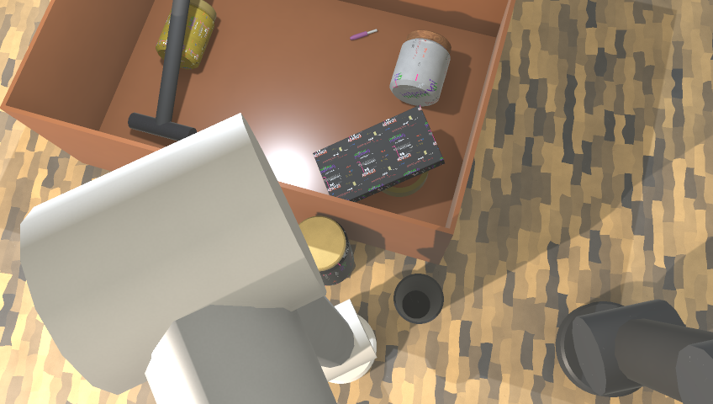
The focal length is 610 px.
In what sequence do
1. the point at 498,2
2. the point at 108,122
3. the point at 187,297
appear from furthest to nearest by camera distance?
the point at 108,122 > the point at 498,2 > the point at 187,297

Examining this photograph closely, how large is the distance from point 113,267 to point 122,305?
0.01 m

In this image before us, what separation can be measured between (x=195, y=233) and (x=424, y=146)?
712mm

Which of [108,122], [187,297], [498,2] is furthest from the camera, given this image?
[108,122]

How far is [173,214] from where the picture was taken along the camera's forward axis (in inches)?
7.88

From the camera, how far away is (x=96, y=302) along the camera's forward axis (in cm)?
19.6

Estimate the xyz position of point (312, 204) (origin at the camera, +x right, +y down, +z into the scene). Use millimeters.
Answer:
(-56, 3, 779)

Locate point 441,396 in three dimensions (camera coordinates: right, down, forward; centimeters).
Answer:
(12.1, 27.8, 87.4)

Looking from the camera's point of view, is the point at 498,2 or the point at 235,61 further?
the point at 235,61

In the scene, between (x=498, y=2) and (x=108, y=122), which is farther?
(x=108, y=122)

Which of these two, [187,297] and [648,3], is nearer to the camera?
[187,297]

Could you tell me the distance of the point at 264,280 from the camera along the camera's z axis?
8.12 inches

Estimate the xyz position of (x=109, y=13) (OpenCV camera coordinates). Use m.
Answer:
(-0.385, -0.293, 0.951)

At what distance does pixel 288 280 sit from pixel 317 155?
2.350 feet

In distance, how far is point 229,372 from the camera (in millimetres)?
202

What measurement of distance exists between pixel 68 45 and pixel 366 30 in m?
0.46

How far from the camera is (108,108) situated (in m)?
1.02

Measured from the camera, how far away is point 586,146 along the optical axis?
3.146 feet

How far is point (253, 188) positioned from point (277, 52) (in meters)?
0.87

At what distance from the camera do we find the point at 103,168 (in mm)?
990

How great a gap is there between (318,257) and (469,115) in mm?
365

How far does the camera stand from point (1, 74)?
41.30 inches

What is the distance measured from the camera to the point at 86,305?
196 mm
